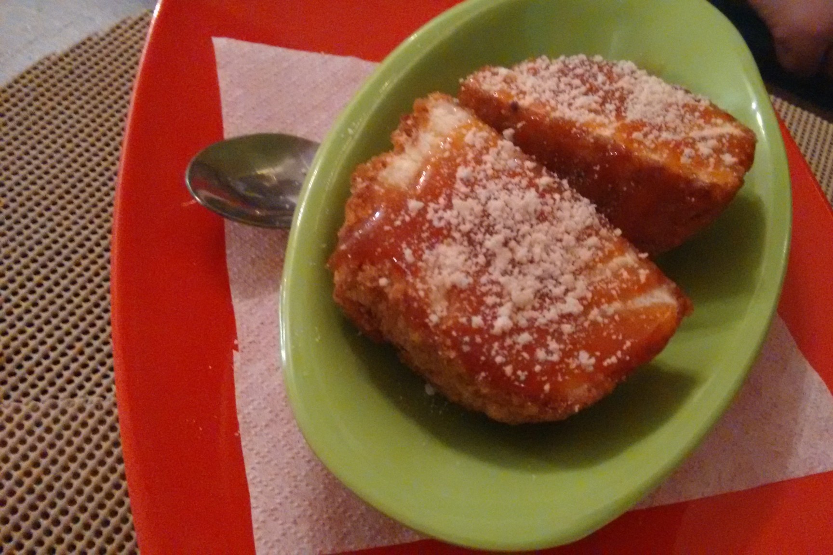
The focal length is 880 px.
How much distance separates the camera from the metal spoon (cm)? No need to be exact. 27 cm
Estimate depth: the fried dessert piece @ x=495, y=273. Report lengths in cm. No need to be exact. 22 cm
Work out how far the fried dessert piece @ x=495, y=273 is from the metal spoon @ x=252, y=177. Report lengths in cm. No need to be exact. 9 cm
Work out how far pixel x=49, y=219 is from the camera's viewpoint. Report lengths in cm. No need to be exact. 28 cm
